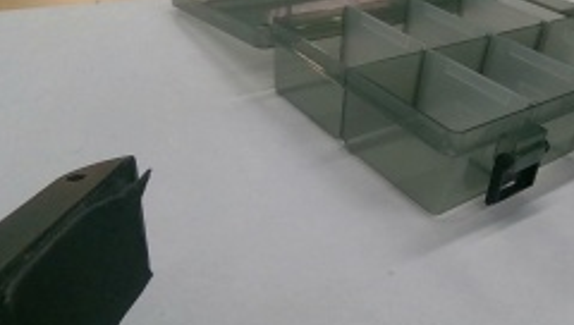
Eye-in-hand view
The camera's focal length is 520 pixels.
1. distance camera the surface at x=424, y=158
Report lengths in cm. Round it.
20 centimetres
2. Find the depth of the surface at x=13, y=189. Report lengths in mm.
218 millimetres
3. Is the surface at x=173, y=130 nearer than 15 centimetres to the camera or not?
No
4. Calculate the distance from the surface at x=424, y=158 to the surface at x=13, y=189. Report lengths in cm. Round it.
16 centimetres
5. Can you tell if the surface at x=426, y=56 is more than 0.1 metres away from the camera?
Yes
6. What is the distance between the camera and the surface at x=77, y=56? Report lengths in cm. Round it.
32 centimetres
